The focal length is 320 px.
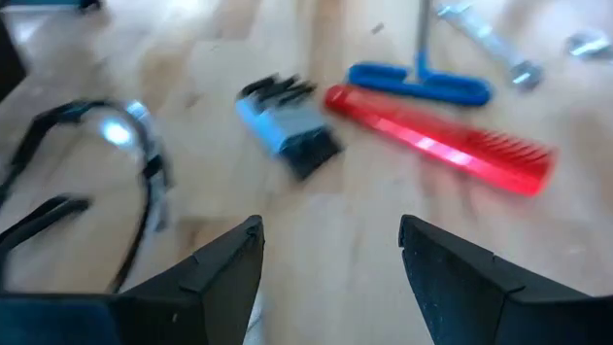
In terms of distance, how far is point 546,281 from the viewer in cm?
6.2

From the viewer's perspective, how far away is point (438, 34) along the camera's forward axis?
28.5 centimetres

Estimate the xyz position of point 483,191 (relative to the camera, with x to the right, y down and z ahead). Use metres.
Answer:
(0.100, 0.011, 0.177)

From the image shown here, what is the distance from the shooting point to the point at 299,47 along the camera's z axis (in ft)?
0.901

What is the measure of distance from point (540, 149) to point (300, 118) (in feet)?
0.452

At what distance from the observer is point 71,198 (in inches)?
6.82

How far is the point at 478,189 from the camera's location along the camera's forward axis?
0.586ft

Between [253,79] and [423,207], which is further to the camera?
[253,79]

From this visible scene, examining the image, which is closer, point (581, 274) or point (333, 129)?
point (581, 274)

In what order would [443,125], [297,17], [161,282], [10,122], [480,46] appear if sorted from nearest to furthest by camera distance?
[161,282] → [443,125] → [10,122] → [480,46] → [297,17]

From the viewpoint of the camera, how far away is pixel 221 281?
65mm

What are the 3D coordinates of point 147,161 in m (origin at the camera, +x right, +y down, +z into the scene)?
(-0.072, -0.005, 0.142)

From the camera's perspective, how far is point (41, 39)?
11.39 inches

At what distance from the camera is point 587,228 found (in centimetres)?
16.2

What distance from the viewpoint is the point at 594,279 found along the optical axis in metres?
0.146

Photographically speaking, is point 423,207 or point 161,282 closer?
point 161,282

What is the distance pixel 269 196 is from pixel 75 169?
12.3 centimetres

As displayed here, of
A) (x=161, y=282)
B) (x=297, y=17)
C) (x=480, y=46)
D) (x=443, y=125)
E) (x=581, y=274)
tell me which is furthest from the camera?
(x=297, y=17)

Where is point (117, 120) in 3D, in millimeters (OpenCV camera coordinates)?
(-101, -28, 168)

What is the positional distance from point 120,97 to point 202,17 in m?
0.128

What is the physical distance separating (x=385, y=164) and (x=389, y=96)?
65 mm

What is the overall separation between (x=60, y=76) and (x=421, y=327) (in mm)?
311
